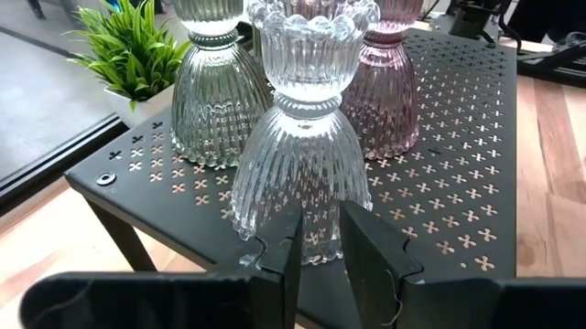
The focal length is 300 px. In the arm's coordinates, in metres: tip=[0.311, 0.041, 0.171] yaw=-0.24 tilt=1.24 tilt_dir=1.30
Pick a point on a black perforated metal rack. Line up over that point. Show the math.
Black perforated metal rack: at (442, 187)
Spot straight below the gripper: (318, 244)
Gap right in the picture ≈ 0.068 m
Gap up in the picture ≈ 0.041 m
Picture right, in the arm's axes = (cos(yaw), sin(yaw)) = (cos(-0.24), sin(-0.24)) = (0.971, -0.238)
Picture up, in the arm's axes = (-sin(yaw), cos(yaw)) = (0.238, 0.971)
Move = gap right * picture right + gap up * picture up = 0.068 * (0.971, -0.238) + 0.041 * (0.238, 0.971) = (0.076, 0.024) m
Goal = tip + move = (0.311, 0.041) + (0.076, 0.024) = (0.387, 0.065) m
Length of the move = sqrt(0.076^2 + 0.024^2) = 0.080 m
Lined up to begin with (within 0.02 m)? 0.080 >= 0.02, so no
